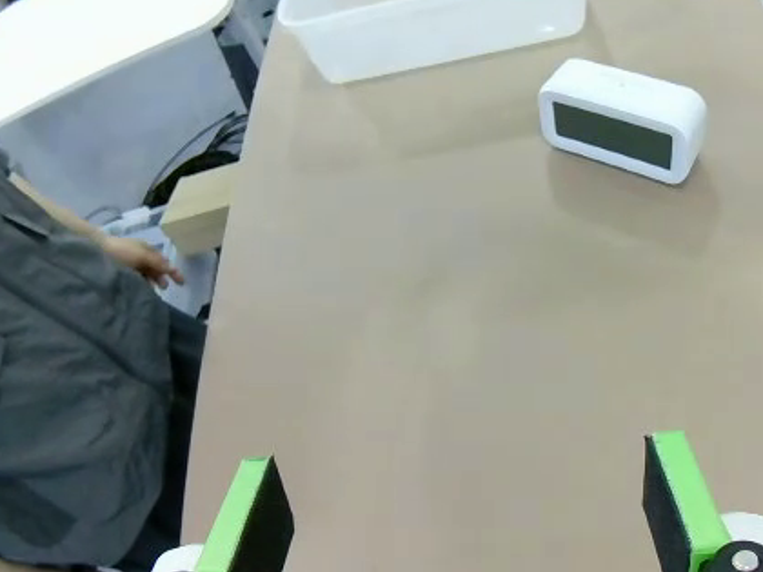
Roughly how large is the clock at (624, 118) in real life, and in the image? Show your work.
True size ≈ 14.2 cm
Edge pixels: (539, 91), (702, 143)
Apparent size = √((702 - 539)² + (143 - 91)²) = 171 px
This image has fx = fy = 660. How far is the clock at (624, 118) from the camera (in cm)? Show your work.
Depth = focal length · true size / apparent size = 660 · 14.2 / 171 = 54.8 cm
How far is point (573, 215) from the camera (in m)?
0.55
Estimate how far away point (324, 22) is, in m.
0.61
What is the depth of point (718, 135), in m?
0.56
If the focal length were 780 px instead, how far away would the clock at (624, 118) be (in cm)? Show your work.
Depth = focal length · true size / apparent size = 780 · 14.2 / 171 = 64.8 cm
